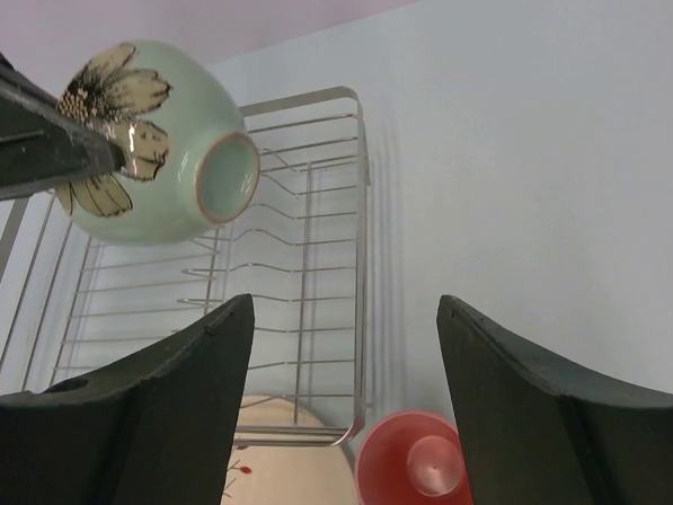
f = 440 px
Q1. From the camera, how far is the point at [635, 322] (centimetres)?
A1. 34.9

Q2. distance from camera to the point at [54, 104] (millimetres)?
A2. 221

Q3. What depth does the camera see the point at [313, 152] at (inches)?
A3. 20.6

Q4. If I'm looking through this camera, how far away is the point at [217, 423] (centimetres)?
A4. 11.0

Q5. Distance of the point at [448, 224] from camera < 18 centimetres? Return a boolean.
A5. False

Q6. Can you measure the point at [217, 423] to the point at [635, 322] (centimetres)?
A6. 36.3

